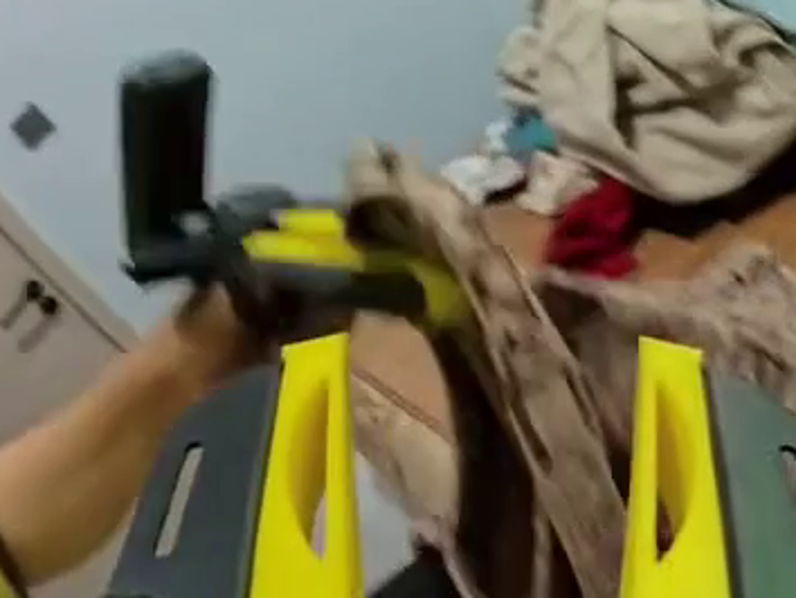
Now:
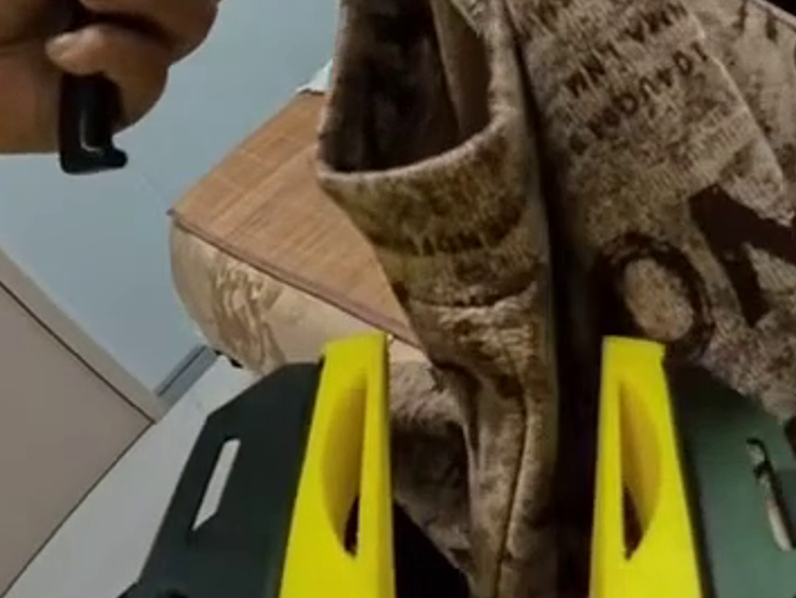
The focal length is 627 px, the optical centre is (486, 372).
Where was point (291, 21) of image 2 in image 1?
[400, 122]
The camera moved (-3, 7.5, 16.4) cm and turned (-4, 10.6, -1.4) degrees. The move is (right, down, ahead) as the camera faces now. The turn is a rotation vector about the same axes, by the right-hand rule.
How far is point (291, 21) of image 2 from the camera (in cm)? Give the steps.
Same point in image 1: (400, 122)
Lens distortion: too large to triangulate
Depth ≈ 161.5 cm
